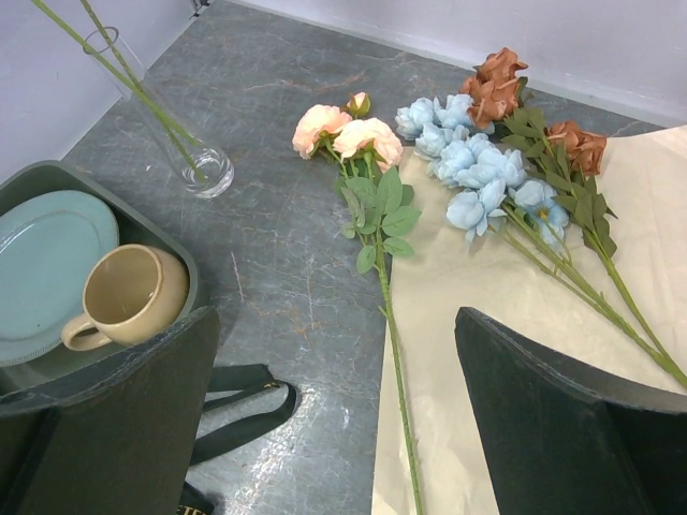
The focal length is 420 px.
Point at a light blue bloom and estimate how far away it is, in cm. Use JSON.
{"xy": [473, 209], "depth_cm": 41.0}
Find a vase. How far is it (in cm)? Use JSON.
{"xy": [199, 161], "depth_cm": 50.7}
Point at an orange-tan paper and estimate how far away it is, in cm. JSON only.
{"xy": [642, 182], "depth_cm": 43.9}
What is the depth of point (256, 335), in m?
0.45
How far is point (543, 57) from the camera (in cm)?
51.4
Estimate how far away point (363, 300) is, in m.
0.45
